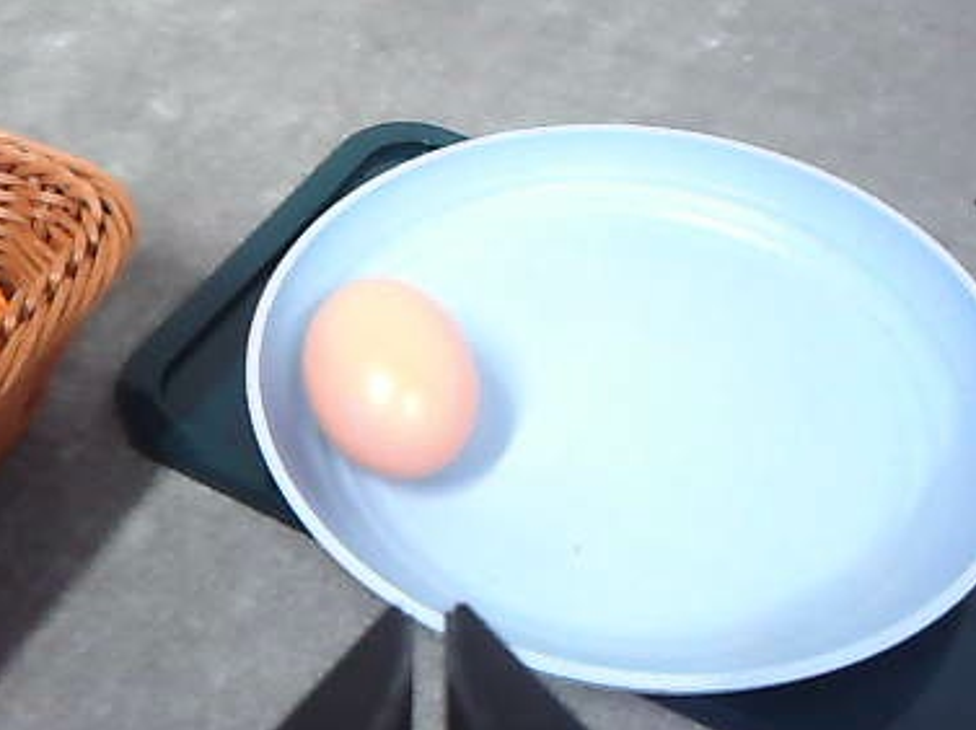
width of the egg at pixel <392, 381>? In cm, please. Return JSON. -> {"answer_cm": 5.1}
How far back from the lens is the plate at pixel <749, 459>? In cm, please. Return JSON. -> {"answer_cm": 30.7}
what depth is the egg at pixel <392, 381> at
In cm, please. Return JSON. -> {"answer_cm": 28.1}
